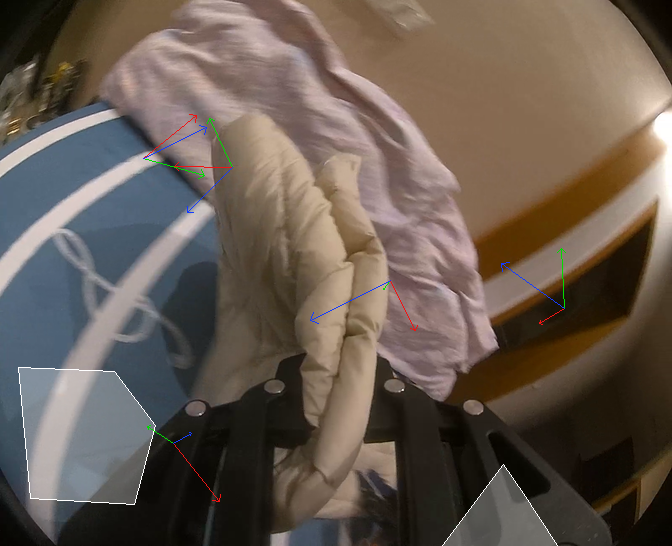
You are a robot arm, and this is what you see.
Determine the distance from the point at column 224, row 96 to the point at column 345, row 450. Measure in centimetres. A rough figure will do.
Looks like 44 centimetres.
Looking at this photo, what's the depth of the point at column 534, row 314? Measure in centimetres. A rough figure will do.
I'd estimate 126 centimetres.
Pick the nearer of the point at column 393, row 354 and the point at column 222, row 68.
The point at column 222, row 68 is nearer the lens.
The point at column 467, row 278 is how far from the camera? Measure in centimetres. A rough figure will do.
Somewhere near 54 centimetres.
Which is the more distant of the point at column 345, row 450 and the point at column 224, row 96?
The point at column 224, row 96, I'd say.
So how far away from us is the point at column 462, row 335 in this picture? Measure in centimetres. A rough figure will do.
It's about 60 centimetres away.
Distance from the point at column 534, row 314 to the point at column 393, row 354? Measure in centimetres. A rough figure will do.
Estimated: 128 centimetres.
